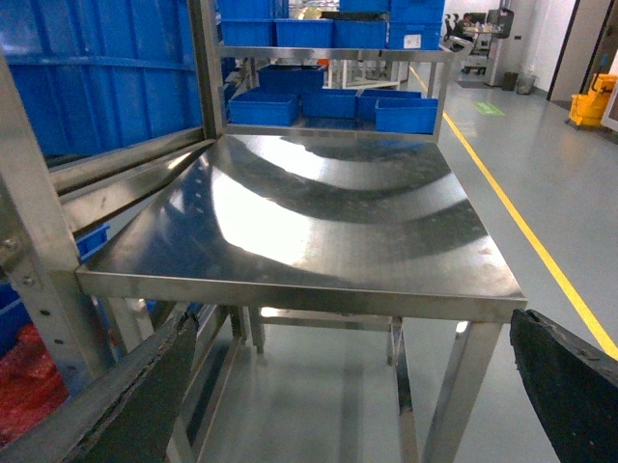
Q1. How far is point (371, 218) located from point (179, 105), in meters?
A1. about 0.609 m

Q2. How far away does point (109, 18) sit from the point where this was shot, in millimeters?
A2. about 689 mm

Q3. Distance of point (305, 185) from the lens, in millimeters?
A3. about 746 mm

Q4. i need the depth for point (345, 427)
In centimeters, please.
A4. about 116.2 cm

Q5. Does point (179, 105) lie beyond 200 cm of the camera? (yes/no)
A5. no

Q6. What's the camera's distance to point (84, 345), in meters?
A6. about 0.513 m

